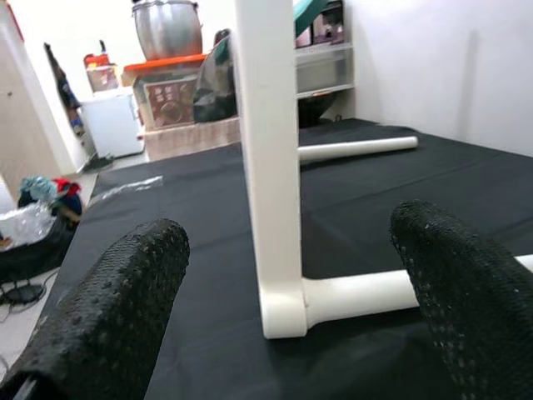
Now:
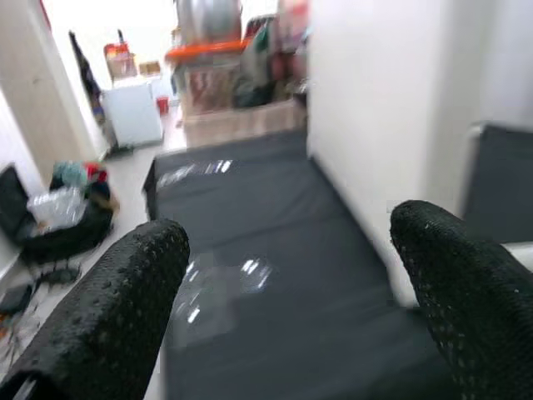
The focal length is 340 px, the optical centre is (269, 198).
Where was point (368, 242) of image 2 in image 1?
hidden
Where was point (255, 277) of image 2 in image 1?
hidden
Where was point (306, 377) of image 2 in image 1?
out of view
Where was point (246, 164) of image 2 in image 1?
[182, 180]
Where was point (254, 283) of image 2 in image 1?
hidden
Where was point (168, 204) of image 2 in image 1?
[88, 225]
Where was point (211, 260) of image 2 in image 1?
hidden
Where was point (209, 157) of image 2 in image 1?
[151, 172]
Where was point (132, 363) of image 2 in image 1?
on the gripper
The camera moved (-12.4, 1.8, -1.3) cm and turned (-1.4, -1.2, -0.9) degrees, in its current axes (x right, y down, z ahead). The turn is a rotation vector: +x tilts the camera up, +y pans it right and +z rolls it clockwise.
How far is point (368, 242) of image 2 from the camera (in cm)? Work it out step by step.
Same point in image 1: hidden, so can't triangulate
Depth by eye: about 42.0 cm
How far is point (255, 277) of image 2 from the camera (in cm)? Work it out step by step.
Same point in image 1: hidden, so can't triangulate
Depth by eye: about 38.6 cm
